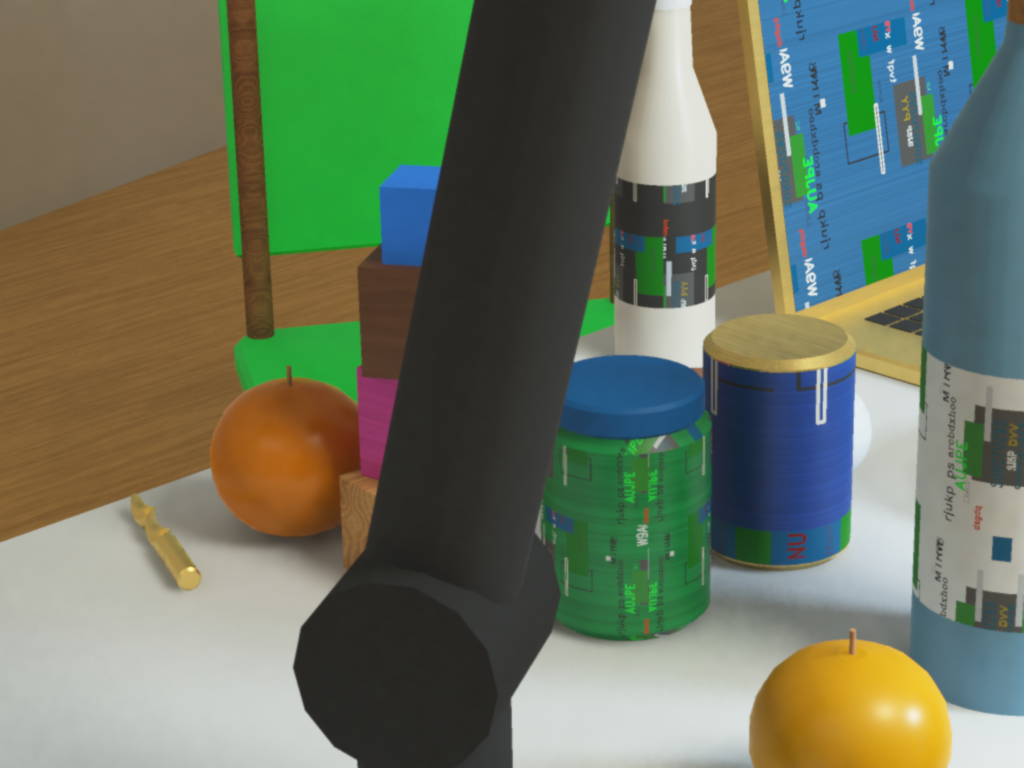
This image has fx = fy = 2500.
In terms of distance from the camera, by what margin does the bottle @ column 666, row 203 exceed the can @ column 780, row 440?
Approximately 0.25 metres.
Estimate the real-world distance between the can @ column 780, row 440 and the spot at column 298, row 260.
Approximately 3.11 metres.
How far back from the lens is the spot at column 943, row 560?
Approximately 1.07 metres.
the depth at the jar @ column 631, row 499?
Approximately 1.12 metres.
